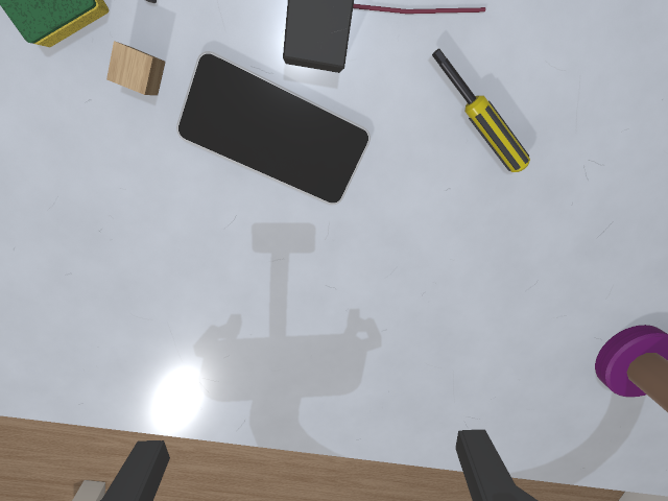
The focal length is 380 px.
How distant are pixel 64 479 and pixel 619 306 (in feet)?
6.71

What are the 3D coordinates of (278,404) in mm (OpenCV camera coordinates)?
(-65, 179, 436)

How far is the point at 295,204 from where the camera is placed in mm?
352

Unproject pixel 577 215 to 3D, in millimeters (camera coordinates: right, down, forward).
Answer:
(245, -35, 378)

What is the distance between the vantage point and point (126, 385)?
0.41 m

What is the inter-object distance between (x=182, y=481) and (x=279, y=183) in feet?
5.78

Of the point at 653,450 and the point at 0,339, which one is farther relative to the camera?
the point at 653,450

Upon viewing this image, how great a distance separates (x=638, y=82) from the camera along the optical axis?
0.34 meters

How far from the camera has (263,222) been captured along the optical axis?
1.169ft

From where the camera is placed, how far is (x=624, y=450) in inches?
19.99

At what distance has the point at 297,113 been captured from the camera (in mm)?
316

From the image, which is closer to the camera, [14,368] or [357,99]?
[357,99]

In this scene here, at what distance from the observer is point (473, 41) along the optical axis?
0.31 metres

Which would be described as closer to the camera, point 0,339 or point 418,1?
point 418,1

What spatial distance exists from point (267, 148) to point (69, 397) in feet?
1.15

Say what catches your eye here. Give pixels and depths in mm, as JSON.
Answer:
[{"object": "cube", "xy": [135, 69], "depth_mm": 278}, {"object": "screwdriver", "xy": [487, 121], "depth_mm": 319}, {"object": "block", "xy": [317, 33], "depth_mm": 264}, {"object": "phone", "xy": [270, 129], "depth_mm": 319}]

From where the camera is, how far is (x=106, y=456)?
5.036 ft

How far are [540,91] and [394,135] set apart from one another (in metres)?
0.13
